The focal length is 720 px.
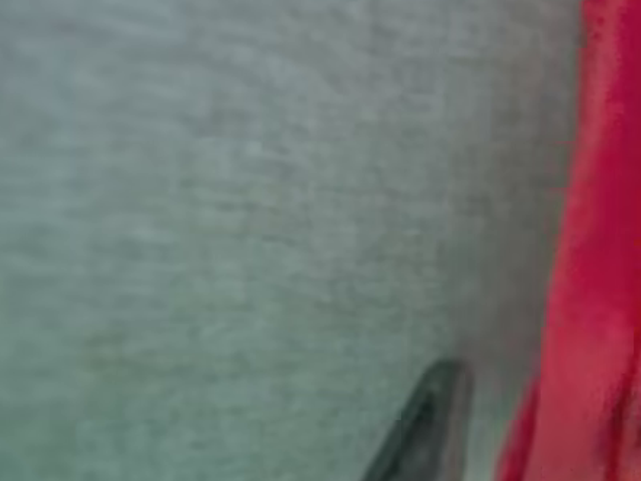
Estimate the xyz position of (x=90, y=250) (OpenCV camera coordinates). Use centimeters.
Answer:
(-2.2, 0.1, 8.2)

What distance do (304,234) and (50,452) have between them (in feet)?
0.116

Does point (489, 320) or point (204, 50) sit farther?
point (489, 320)

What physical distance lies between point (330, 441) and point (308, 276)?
0.078ft

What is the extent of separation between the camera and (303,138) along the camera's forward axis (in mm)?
86

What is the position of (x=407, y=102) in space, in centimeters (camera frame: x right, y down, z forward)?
(1.0, -1.7, 8.9)

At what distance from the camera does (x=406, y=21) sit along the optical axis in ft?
0.281

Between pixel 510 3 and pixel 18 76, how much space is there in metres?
0.055

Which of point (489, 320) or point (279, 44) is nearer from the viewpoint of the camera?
point (279, 44)

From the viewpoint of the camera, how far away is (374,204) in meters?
0.092

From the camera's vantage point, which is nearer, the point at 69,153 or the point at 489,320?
the point at 69,153

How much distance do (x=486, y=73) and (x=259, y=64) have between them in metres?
0.029

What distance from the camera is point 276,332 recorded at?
0.093 metres

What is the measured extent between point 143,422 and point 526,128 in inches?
2.35

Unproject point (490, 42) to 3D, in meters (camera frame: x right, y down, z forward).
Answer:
(0.021, -0.026, 0.092)

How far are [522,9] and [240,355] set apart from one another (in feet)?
0.184

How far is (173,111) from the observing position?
82 millimetres

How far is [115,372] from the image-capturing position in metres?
0.088

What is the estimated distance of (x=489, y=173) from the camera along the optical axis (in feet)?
0.319

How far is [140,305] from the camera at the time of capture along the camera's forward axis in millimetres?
86

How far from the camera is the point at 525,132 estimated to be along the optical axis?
0.320 ft
